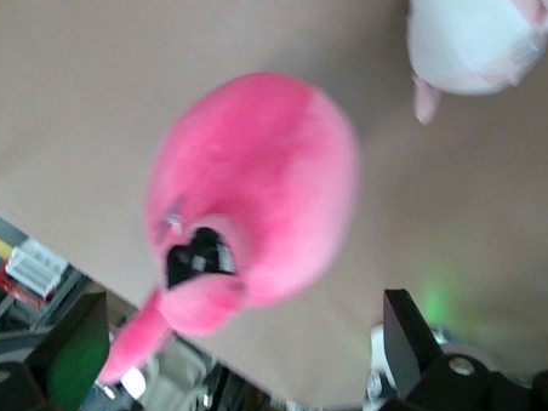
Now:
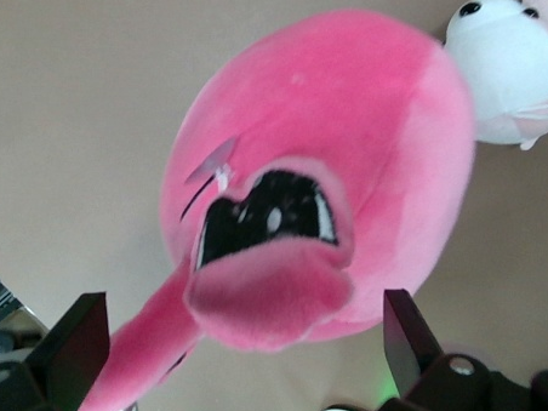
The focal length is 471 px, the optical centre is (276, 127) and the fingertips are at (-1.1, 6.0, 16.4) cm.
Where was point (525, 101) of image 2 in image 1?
[487, 57]
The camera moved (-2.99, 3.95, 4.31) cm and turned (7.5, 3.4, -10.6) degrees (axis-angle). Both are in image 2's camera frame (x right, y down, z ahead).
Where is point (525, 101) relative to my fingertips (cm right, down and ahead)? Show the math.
Same point in image 1: (487, 57)
Lens distortion: small
Without the rotation = (487, 57) rotated by (-7.5, -3.4, 10.6) degrees = (457, 156)
Disparity in x = 457 - 525 = -68 px
Pixels from centre = 457 - 276 = 181 px
Depth = (focal length * move right - pixels from centre * move ahead) / disparity = (471 * (-2.99) - 181 * 4.31) / (-68) = (-1408.29 - 780.11) / (-68) = -2188.4 / (-68) = 32.2 cm
Right of the camera: about 17.2 cm
Down from the camera: about -1.8 cm
Offset = (right, down, depth) - fingertips = (17.2, -1.8, 32.2) - (-1.1, 6.0, 16.4) = (18.3, -7.8, 15.8) cm
Would closing now pinch that exact spot? no
